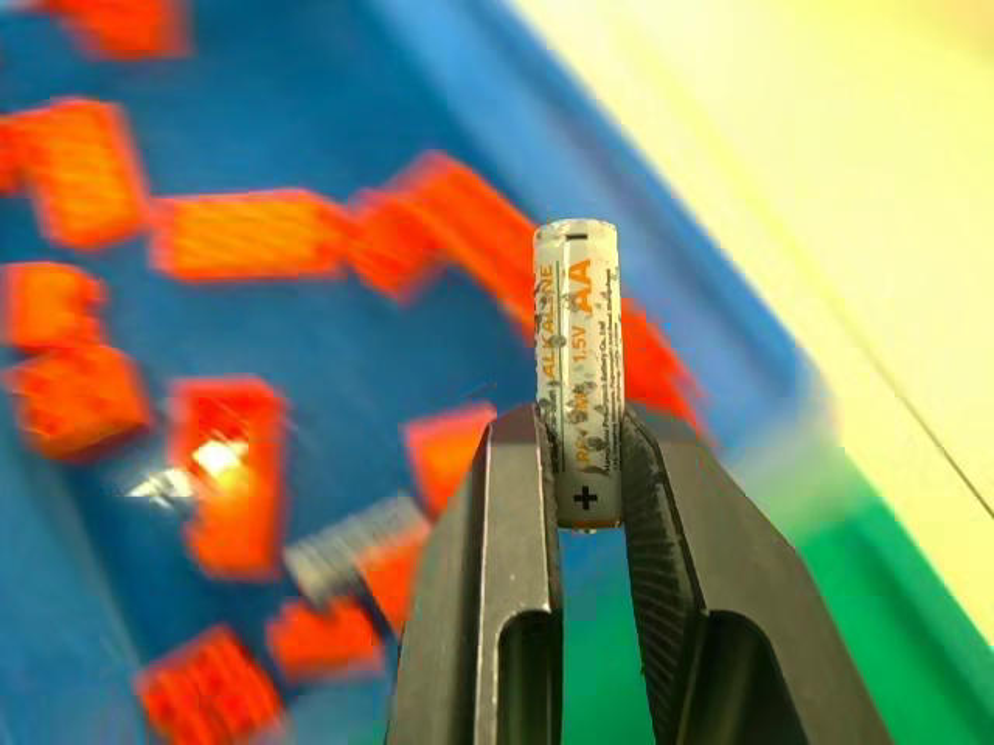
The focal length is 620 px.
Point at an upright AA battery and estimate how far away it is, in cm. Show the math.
Position in the image: (578, 388)
Edge pixels: (575, 219), (584, 527)
Apparent span = √((584 − 575)² + (527 − 219)²) = 308 px
Real span ≈ 5.1 cm
Depth = focal length × real span ÷ apparent span = 620 × 5.1 ÷ 308 = 10.3 cm
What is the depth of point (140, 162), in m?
0.23
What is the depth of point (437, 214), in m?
0.22
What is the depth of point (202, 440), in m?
0.19
